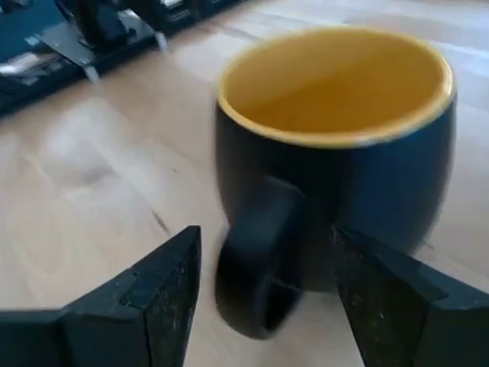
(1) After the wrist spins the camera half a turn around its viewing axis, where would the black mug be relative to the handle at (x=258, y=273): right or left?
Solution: left
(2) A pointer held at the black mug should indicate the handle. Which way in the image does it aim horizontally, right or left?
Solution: left
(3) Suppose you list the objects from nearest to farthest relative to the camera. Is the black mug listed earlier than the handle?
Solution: no
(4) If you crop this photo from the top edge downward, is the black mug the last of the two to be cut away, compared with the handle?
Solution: no
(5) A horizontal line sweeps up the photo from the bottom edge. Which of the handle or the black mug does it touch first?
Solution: the handle
